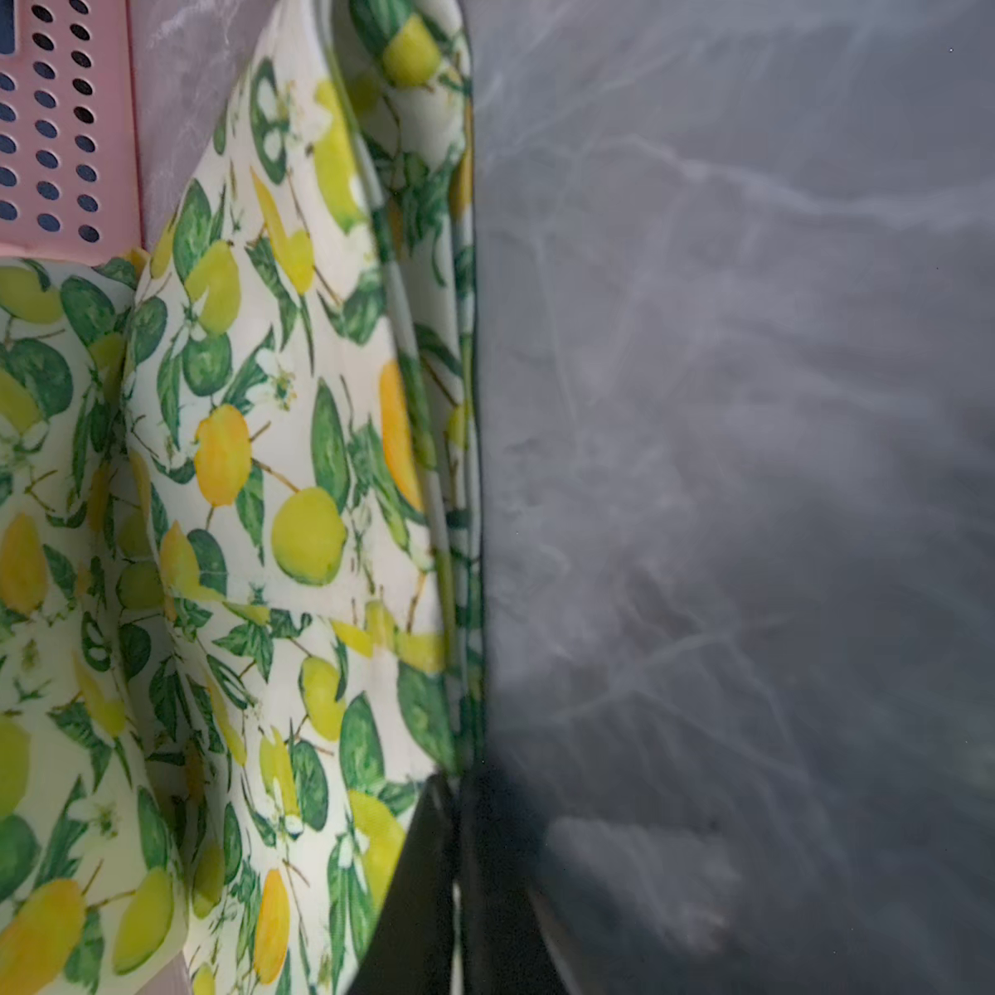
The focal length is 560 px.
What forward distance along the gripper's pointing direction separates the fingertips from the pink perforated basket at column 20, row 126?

22.2 centimetres

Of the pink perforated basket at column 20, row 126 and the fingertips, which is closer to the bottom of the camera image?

The fingertips

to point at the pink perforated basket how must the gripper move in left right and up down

Left by 18.6 centimetres, up by 10.8 centimetres

